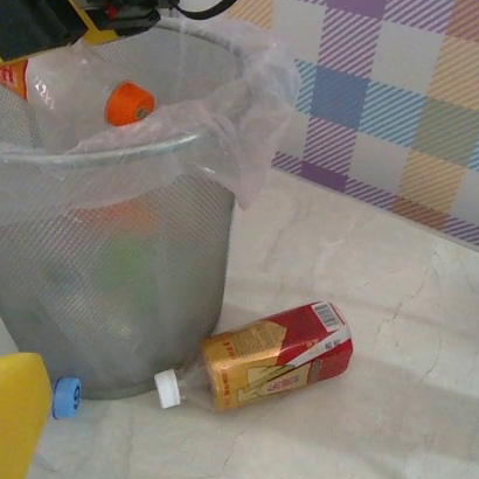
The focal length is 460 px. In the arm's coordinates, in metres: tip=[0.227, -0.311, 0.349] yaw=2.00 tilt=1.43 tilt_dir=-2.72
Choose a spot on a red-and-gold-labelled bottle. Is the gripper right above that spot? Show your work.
Red-and-gold-labelled bottle: pixel (275, 353)
Where the gripper would land: below the image
Error right in the image ≈ 0.022 m
Error up in the image ≈ 0.205 m
Image right, in the arm's axes = (cos(yaw), sin(yaw)) = (cos(2.00), sin(2.00)) = (-0.416, 0.909)
Image up, in the arm's axes = (-sin(yaw), cos(yaw)) = (-0.909, -0.416)
Move = error right · image right + error up · image up = 0.022 · (-0.416, 0.909) + 0.205 · (-0.909, -0.416) = (-0.195, -0.065) m
New position = tip + move = (0.227, -0.311) + (-0.195, -0.065) = (0.032, -0.376) m
Distance to move = √((-0.195)² + (-0.065)²) = 0.206 m
Lined up (within 0.02 m)? 0.206 ≥ 0.02, so no
